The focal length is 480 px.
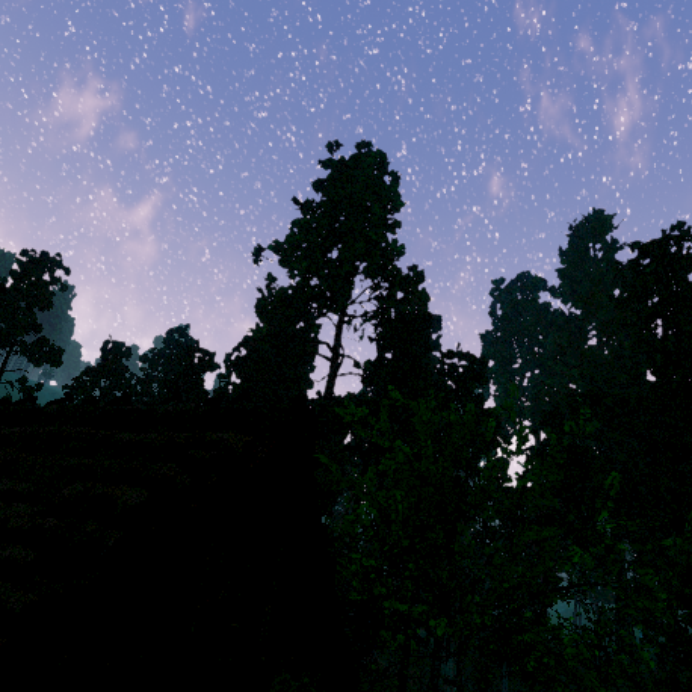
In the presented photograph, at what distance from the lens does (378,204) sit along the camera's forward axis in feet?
164

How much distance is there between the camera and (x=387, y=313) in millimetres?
53611

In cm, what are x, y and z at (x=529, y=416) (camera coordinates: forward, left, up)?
(7336, -2644, -1025)

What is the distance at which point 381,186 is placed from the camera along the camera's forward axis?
52.8m

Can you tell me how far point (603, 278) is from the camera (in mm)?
75731

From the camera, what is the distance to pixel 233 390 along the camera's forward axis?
196 feet

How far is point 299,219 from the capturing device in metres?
55.0

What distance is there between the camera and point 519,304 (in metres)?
83.4

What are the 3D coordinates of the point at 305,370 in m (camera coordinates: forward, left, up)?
(63.08, 5.35, -3.26)

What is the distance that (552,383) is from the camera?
7341cm

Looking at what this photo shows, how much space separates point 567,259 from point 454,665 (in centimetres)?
8349

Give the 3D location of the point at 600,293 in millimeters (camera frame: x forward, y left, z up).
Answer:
(77900, -38232, 7861)

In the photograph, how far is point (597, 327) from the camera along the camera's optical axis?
75.6 meters

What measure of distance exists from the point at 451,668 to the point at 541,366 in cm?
7086
